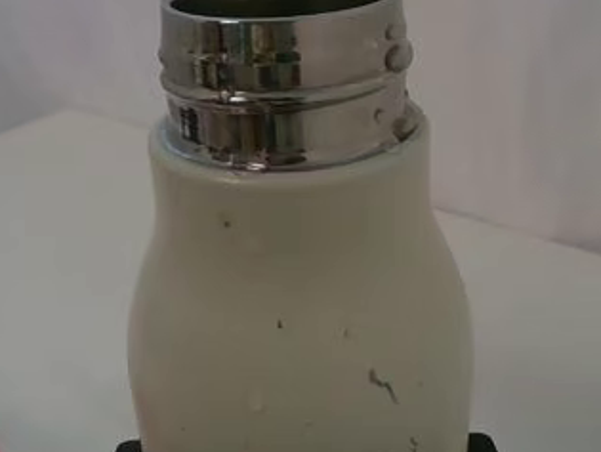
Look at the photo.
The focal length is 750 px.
Relative to the surface at column 224, row 4, the surface at column 527, row 166 is further back by 34.4 centimeters.
Relative to the surface at column 310, row 313, the surface at column 525, row 433 is further back by 22.6 centimeters.
In this image, the depth of the surface at column 321, row 424 is roughly 12.3 centimeters.
The depth of the surface at column 327, row 233 is 11.4 centimeters.
Relative to the camera, the surface at column 262, row 27 sits at a depth of 10.4 centimeters.
As the crow flies, the surface at column 262, row 27 to the surface at column 224, row 4 is 3.3 centimeters.
The 3D distance between the surface at column 527, row 166 and the surface at column 321, row 424 comes to 38.6 centimeters.
The surface at column 310, row 313 lies at a distance from the surface at column 525, row 433 of about 26.0 centimeters.
